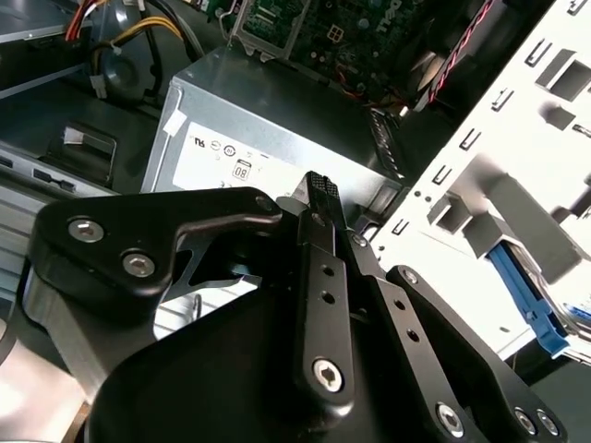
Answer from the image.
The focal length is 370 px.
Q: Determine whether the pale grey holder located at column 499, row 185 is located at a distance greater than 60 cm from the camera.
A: No
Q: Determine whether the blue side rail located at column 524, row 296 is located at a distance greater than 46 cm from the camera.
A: No
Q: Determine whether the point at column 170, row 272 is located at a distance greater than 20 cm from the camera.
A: No
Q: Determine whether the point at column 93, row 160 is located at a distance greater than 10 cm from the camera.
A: Yes
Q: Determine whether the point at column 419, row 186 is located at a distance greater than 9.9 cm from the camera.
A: Yes
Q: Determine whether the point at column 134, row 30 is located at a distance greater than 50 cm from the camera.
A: No
